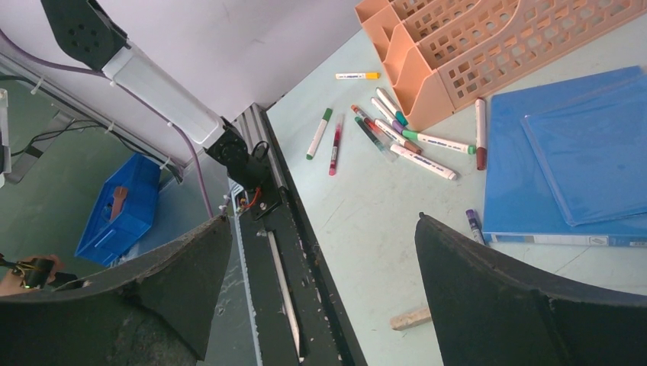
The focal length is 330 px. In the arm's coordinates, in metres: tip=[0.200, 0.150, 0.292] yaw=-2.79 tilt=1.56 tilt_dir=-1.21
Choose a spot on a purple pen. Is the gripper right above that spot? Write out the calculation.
Purple pen: pixel (470, 213)
Spot straight below the gripper: (473, 341)
Error right in the image ≈ 0.035 m
Error up in the image ≈ 0.142 m
Image right, in the arm's axes = (cos(yaw), sin(yaw)) = (cos(-2.79), sin(-2.79)) = (-0.939, -0.344)
Image up, in the arm's axes = (-sin(yaw), cos(yaw)) = (0.344, -0.939)
Move = error right · image right + error up · image up = 0.035 · (-0.939, -0.344) + 0.142 · (0.344, -0.939) = (0.016, -0.145) m
Goal = tip + move = (0.200, 0.150) + (0.016, -0.145) = (0.216, 0.005) m
Length of the move = √(0.016² + (-0.145)²) = 0.146 m
Lined up (within 0.02 m)? 0.146 ≥ 0.02, so no
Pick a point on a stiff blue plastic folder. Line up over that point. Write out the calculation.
Stiff blue plastic folder: pixel (587, 136)
Spot straight below the gripper: (473, 341)
Error right in the image ≈ 0.178 m
Error up in the image ≈ 0.185 m
Image right, in the arm's axes = (cos(yaw), sin(yaw)) = (cos(-2.79), sin(-2.79)) = (-0.939, -0.344)
Image up, in the arm's axes = (-sin(yaw), cos(yaw)) = (0.344, -0.939)
Move = error right · image right + error up · image up = 0.178 · (-0.939, -0.344) + 0.185 · (0.344, -0.939) = (-0.104, -0.235) m
Goal = tip + move = (0.200, 0.150) + (-0.104, -0.235) = (0.096, -0.085) m
Length of the move = √((-0.104)² + (-0.235)²) = 0.257 m
Lined up before moving (within 0.02 m)? 0.257 ≥ 0.02, so no
